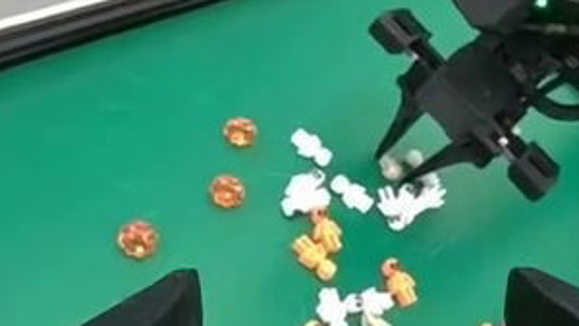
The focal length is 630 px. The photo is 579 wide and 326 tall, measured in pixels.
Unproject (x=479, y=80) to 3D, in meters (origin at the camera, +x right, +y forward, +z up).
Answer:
(0.130, 0.428, 0.056)

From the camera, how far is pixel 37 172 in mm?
394

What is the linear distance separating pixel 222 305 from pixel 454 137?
19.9cm

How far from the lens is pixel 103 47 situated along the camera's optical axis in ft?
1.59

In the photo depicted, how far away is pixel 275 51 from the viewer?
22.09 inches

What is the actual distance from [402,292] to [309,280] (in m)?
0.07

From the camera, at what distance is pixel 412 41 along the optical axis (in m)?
0.46

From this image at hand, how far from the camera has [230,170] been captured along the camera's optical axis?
45.5 centimetres

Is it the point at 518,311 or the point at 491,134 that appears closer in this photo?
the point at 518,311

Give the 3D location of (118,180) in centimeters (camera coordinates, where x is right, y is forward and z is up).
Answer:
(-11.2, 41.2, -1.2)

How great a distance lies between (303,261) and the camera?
1.395ft

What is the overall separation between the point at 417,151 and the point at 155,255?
10.17 inches

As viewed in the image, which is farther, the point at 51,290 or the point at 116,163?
the point at 116,163

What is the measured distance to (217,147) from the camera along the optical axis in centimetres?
46.4

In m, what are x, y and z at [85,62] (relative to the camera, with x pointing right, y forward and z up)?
(-0.151, 0.467, 0.074)

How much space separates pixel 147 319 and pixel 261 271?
0.33 meters

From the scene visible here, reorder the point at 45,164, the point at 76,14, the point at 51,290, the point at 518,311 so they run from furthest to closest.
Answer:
1. the point at 76,14
2. the point at 45,164
3. the point at 51,290
4. the point at 518,311

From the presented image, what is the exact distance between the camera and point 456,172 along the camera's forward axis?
55.3 cm

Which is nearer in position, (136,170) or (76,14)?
(136,170)

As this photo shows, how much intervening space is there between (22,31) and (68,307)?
0.700 feet

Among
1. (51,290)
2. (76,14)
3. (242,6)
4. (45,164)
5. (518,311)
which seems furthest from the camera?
(242,6)

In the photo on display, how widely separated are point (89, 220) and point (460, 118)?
0.26m

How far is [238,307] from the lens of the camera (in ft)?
1.27
